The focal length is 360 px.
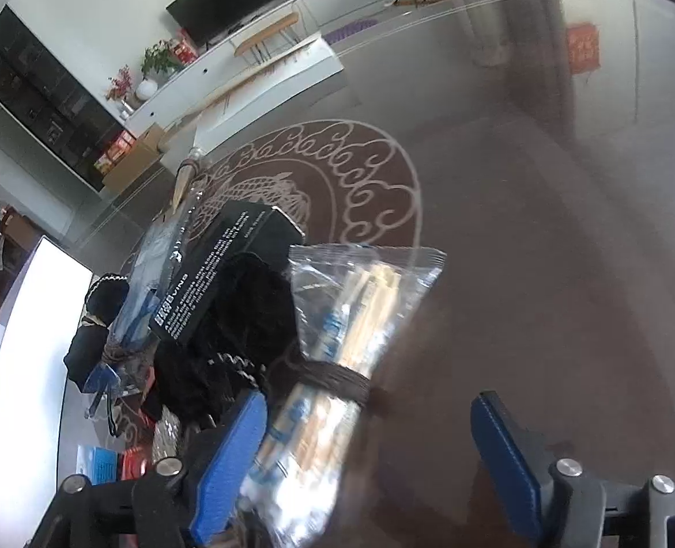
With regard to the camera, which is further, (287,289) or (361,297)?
(287,289)

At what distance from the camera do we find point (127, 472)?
16.4cm

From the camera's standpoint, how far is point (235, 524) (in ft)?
0.367

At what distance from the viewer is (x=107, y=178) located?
2.580 metres

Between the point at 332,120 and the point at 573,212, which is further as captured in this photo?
the point at 332,120

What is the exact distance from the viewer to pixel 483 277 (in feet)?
0.511

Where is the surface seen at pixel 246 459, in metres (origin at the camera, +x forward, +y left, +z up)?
(0.094, 0.028, -0.055)

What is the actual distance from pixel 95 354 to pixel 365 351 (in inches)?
10.29

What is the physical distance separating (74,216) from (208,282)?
15.473ft

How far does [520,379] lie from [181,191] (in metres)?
0.348

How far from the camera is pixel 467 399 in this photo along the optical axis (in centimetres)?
13.0

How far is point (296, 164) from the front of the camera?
0.941ft

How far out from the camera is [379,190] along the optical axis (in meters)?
0.221

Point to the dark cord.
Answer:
(336, 380)

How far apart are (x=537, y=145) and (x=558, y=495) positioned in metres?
0.193

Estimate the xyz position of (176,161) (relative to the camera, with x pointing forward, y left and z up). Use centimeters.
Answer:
(47.5, 24.2, 17.1)

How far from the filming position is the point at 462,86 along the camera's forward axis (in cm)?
24.7

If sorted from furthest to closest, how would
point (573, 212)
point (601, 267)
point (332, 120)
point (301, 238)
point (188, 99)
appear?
point (188, 99)
point (332, 120)
point (301, 238)
point (573, 212)
point (601, 267)
